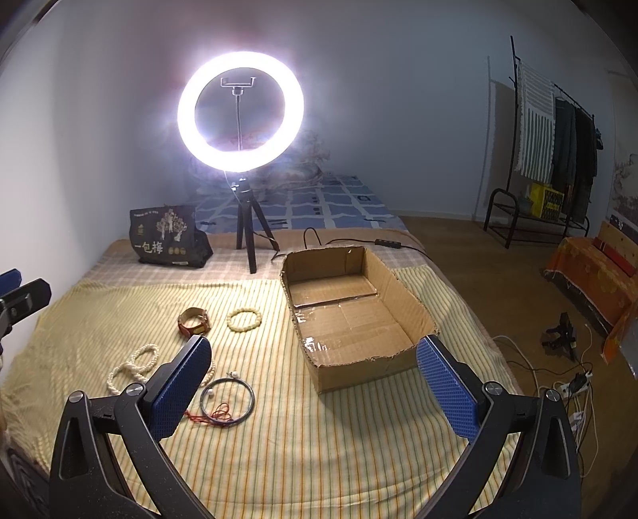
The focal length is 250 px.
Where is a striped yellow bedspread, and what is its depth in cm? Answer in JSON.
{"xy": [371, 449], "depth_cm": 20.4}
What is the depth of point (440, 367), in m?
0.080
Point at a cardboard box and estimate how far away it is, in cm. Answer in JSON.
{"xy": [359, 325], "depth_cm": 37.0}
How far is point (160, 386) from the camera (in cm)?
6.5
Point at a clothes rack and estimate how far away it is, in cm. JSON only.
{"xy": [510, 233], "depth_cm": 131.1}
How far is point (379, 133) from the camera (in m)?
1.530
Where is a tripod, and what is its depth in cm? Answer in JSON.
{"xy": [242, 190], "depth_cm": 49.8}
